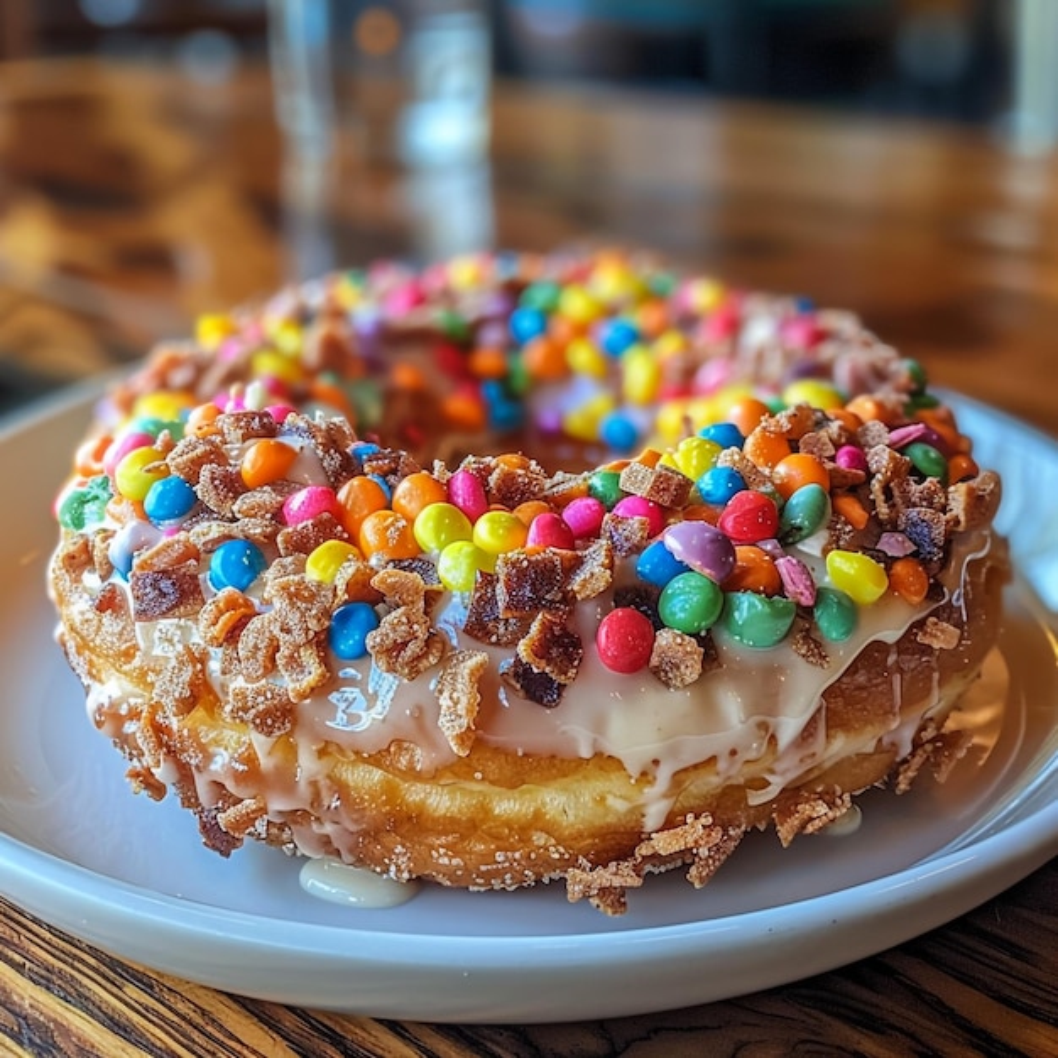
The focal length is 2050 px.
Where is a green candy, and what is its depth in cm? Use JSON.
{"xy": [758, 619], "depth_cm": 20.8}
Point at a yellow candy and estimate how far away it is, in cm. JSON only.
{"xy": [813, 394], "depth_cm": 26.8}
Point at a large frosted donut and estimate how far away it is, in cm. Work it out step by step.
Pixel: (523, 572)
Endpoints: (49, 578), (1003, 565)
Size in the image = √((1003 - 49)² + (578 - 565)²) = 954 px
Real size ≈ 10.2 cm
Depth = focal length · real size / size in the image = 2050 · 10.2 / 954 = 21.9 cm
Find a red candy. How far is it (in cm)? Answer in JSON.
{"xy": [624, 641], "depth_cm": 20.6}
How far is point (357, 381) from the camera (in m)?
0.299
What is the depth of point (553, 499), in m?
0.228
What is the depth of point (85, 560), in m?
0.231
